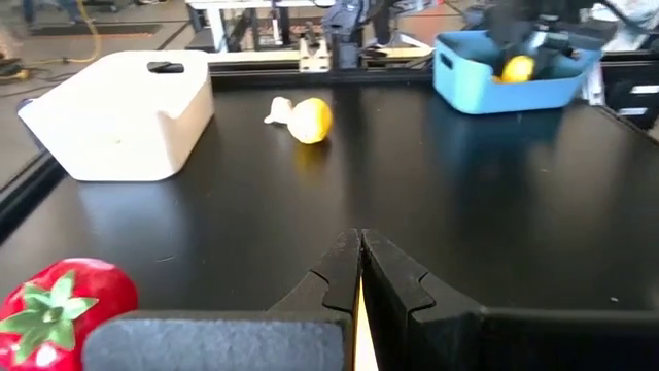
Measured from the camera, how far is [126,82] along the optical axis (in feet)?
1.530

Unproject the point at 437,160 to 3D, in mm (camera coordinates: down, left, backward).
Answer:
(-33, -124, -392)

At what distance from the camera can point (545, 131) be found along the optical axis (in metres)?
0.438

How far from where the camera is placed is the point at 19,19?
4075mm

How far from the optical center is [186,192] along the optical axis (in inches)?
13.93

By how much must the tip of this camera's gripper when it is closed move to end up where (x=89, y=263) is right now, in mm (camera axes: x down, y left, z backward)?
(28, 163, -99)

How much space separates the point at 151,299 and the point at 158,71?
35.9 cm

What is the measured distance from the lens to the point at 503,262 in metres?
0.278

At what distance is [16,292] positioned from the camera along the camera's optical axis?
0.633ft

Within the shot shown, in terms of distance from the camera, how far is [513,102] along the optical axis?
0.456m

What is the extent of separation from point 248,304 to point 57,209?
0.791ft

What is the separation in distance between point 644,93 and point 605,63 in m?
0.100

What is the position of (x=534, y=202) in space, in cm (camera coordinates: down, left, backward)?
(1.4, -20.5, -33.4)

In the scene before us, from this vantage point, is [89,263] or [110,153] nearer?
[89,263]

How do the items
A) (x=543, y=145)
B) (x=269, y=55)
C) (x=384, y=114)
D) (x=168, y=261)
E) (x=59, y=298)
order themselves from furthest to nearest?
(x=269, y=55) → (x=384, y=114) → (x=543, y=145) → (x=168, y=261) → (x=59, y=298)

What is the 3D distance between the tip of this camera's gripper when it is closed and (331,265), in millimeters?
34

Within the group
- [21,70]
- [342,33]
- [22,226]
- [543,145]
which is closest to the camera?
[22,226]

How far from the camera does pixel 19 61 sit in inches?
125.53

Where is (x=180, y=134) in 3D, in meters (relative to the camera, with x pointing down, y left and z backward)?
(-0.061, 0.170, -0.375)

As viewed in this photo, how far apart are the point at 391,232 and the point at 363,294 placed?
219 mm

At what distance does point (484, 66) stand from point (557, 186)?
17.0cm

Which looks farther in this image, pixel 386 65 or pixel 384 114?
pixel 386 65

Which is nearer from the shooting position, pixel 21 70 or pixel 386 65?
pixel 386 65

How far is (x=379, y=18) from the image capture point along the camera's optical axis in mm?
550

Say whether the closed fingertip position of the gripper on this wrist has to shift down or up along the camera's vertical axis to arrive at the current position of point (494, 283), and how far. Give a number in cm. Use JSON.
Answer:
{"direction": "down", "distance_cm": 5.7}

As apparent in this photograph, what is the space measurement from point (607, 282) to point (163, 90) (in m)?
0.559

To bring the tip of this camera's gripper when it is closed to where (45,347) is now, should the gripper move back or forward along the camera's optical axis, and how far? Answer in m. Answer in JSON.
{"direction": "forward", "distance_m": 0.068}
